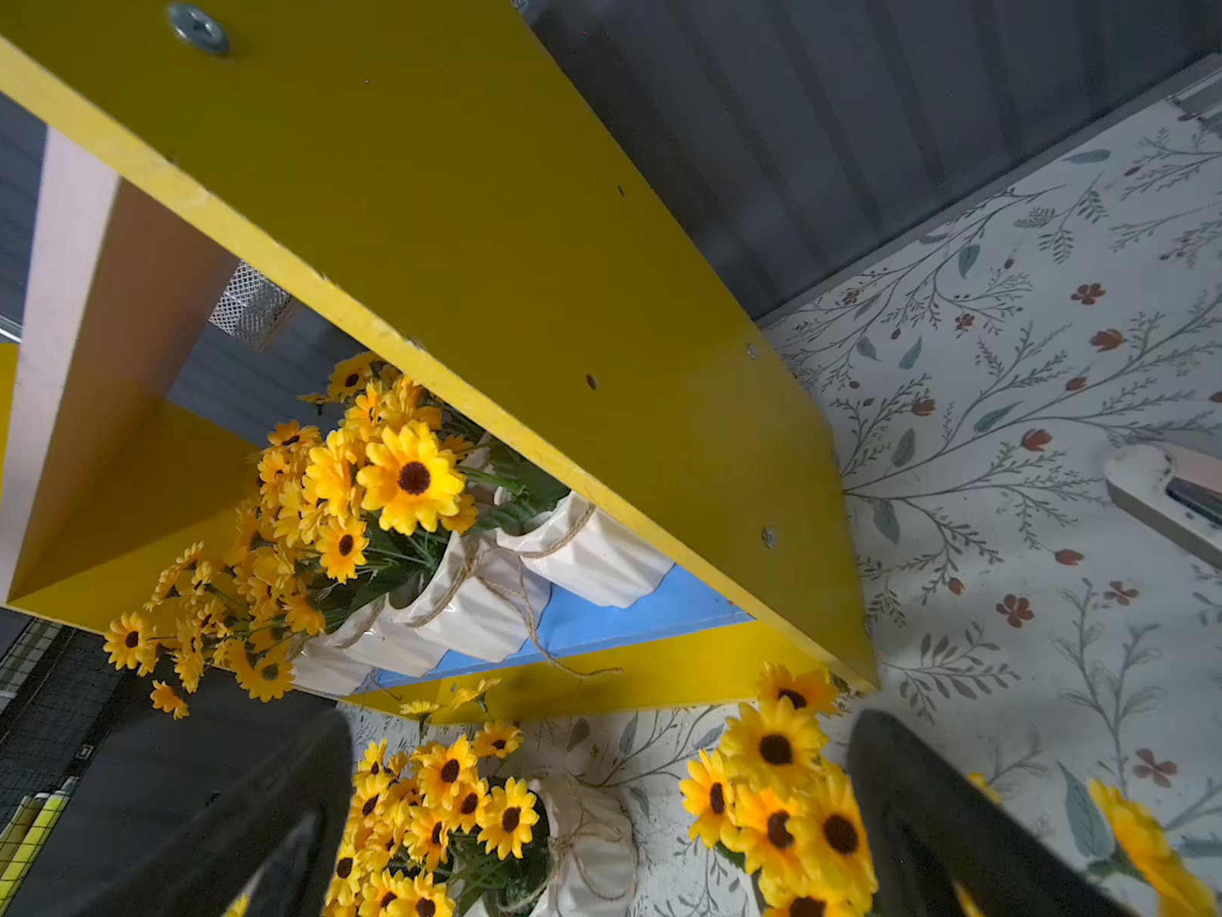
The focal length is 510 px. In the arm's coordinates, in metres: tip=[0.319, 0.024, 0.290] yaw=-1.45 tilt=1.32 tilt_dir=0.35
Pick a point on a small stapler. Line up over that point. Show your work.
Small stapler: at (1208, 507)
Spot straight below the gripper: (995, 900)
Gap right in the picture ≈ 0.155 m
Gap up in the picture ≈ 0.123 m
Picture right, in the arm's axes = (cos(yaw), sin(yaw)) = (cos(-1.45), sin(-1.45)) = (0.121, -0.993)
Picture up, in the arm's axes = (-sin(yaw), cos(yaw)) = (0.993, 0.121)
Move = gap right × picture right + gap up × picture up = 0.155 × (0.121, -0.993) + 0.123 × (0.993, 0.121) = (0.141, -0.139) m
Target = tip + move = (0.319, 0.024) + (0.141, -0.139) = (0.460, -0.115) m
Length of the move = √(0.141² + (-0.139)²) = 0.198 m
Lined up to begin with (within 0.02 m)? 0.198 ≥ 0.02, so no
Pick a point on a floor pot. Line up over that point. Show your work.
Floor pot: at (589, 841)
Spot straight below the gripper: (995, 900)
Gap right in the picture ≈ -0.213 m
Gap up in the picture ≈ 0.034 m
Picture right, in the arm's axes = (cos(yaw), sin(yaw)) = (cos(-1.45), sin(-1.45)) = (0.121, -0.993)
Picture up, in the arm's axes = (-sin(yaw), cos(yaw)) = (0.993, 0.121)
Move = gap right × picture right + gap up × picture up = -0.213 × (0.121, -0.993) + 0.034 × (0.993, 0.121) = (0.008, 0.216) m
Target = tip + move = (0.319, 0.024) + (0.008, 0.216) = (0.327, 0.240) m
Length of the move = √(0.008² + 0.216²) = 0.216 m
Lined up to begin with (within 0.02 m)? 0.216 ≥ 0.02, so no
